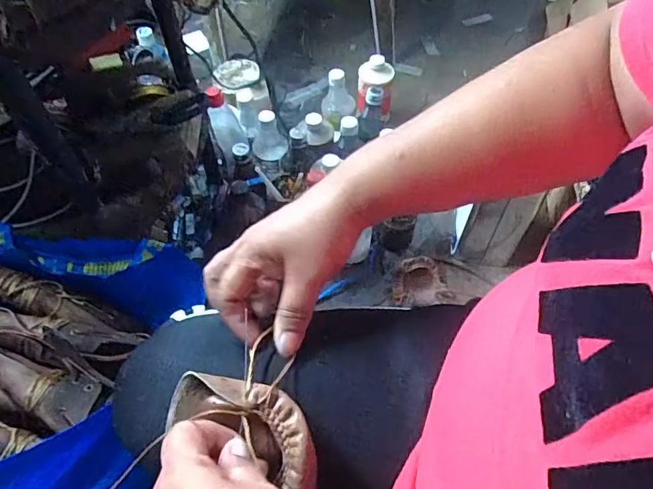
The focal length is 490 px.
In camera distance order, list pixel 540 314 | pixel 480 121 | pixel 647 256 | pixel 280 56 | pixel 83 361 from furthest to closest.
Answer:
pixel 280 56 > pixel 83 361 > pixel 480 121 > pixel 540 314 > pixel 647 256

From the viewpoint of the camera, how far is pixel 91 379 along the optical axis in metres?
0.58

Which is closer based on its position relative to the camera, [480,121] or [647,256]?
[647,256]

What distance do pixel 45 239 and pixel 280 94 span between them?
2.349 feet

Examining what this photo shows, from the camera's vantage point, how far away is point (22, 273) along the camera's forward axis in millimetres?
637

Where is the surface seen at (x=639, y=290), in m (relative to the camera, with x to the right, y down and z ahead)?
(0.098, 0.015, 0.154)

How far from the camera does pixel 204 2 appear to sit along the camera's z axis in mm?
559

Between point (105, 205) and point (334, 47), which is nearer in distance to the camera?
point (105, 205)

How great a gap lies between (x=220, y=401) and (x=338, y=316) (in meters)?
0.12

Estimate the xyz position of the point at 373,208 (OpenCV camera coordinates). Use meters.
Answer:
(0.031, -0.024, 0.326)

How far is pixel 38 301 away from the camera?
0.62m

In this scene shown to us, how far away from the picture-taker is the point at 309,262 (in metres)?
0.33

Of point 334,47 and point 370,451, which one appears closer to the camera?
point 370,451

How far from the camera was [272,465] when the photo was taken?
30.5 centimetres

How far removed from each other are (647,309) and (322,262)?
20.3 cm

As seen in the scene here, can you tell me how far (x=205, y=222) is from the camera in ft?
2.86

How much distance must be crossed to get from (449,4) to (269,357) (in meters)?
1.36

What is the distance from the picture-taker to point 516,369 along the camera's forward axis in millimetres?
201

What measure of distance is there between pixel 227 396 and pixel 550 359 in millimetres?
194

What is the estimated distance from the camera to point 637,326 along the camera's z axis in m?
0.15

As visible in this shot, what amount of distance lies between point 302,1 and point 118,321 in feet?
3.47

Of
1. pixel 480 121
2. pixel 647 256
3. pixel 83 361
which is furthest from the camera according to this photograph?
pixel 83 361

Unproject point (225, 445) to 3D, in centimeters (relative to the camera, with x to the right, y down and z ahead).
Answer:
(-5.8, 11.7, 28.6)
